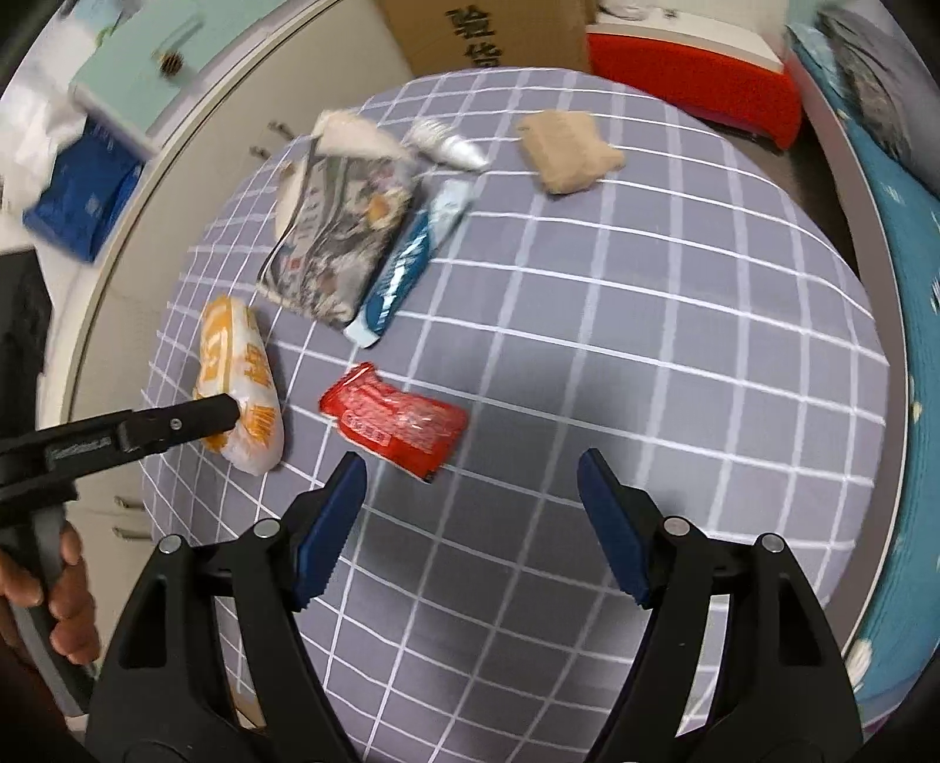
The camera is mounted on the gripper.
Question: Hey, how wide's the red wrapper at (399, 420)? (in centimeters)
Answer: Something like 3.2 cm.

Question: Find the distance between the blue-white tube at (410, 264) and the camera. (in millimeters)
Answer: Depth: 183 mm.

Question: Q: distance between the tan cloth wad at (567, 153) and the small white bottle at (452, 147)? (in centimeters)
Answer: approx 7.1 cm

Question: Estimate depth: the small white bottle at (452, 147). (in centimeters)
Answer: Maybe 19.4 cm.

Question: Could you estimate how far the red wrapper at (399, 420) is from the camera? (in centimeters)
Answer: Approximately 15.6 cm.

